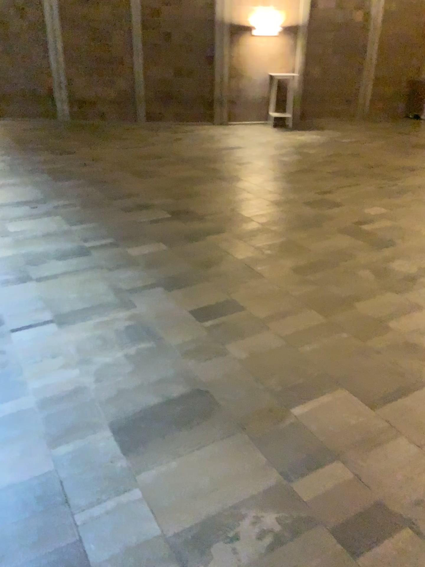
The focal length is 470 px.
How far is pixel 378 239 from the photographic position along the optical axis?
4922 mm

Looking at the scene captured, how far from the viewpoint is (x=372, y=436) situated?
95.4 inches

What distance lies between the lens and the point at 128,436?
241 centimetres

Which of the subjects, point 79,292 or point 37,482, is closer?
point 37,482

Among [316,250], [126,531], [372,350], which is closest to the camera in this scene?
[126,531]

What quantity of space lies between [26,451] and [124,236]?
288 cm

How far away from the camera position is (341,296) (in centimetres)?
379

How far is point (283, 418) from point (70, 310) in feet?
6.08

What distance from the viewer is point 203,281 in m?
4.02

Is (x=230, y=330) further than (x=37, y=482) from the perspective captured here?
Yes

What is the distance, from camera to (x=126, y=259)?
14.5ft

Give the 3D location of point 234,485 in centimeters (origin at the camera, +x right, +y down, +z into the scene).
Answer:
(10, 94, 215)

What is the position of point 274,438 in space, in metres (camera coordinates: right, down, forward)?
(0.32, 0.82, 2.41)

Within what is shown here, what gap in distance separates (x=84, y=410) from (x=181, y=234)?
2683mm

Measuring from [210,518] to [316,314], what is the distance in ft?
6.19

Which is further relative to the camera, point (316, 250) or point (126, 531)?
point (316, 250)

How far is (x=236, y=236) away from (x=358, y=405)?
8.63ft

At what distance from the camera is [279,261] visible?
4.41m

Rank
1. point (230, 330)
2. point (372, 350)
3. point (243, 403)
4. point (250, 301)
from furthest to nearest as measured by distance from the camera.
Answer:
1. point (250, 301)
2. point (230, 330)
3. point (372, 350)
4. point (243, 403)

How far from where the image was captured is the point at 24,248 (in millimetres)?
4594

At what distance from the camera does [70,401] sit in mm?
2650

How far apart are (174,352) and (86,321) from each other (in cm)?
77

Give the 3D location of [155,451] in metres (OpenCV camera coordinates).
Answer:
(-0.28, 0.86, 2.32)
